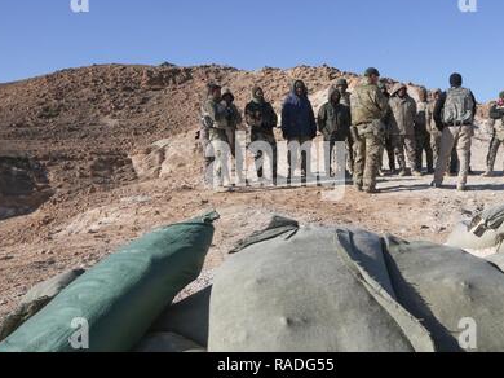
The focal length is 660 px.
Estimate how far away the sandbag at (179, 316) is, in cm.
315.8
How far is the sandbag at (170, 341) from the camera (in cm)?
297.1
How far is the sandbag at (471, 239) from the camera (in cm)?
462.9
